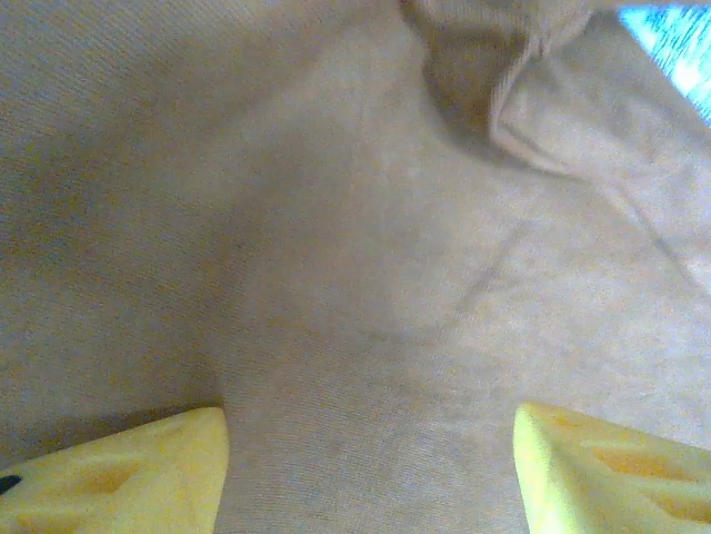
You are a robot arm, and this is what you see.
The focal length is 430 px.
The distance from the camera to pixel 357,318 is 4.8 inches.
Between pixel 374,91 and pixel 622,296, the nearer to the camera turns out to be pixel 374,91.
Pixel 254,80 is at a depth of 4.1 inches.
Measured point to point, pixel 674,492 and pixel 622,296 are 4.2 inches apart.
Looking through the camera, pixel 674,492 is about 2.6 inches away.
